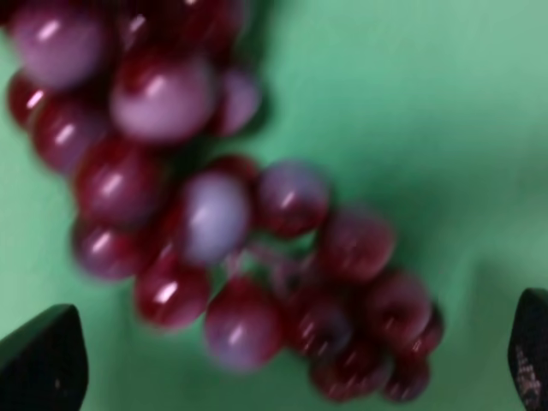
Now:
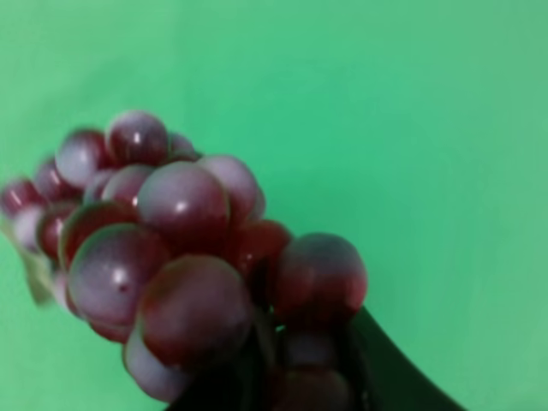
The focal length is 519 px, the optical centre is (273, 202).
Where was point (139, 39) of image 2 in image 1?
[520, 118]
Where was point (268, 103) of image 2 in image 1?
out of view
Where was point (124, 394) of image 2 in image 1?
out of view
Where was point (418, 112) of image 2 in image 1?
out of view
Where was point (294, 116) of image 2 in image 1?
out of view
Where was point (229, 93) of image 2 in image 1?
out of view
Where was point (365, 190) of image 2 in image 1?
out of view
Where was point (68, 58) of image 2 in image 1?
[373, 129]
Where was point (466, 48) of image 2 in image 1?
out of view
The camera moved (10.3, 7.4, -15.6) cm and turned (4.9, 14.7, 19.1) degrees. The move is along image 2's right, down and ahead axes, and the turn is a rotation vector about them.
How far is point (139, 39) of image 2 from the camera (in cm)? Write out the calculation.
Match in image 1: (520, 118)
Lens distortion: small
Corrected for the turn = (520, 118) rotated by (-4.9, -14.7, -19.1) degrees = (342, 119)
Shift in x = 342 − 139 = 203 px
Pixels from centre = 342 − 273 = 69 px
Depth = (focal length × move right − pixels from centre × move ahead) / shift = (519 × 10.3 − 69 × (-15.6)) / 203 = (5345.7 − (-1076.4)) / 203 = 6422.1 / 203 = 31.6 cm
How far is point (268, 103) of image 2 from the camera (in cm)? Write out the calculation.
Match in image 1: out of view, so can't triangulate
Depth by eye ≈ 37.1 cm
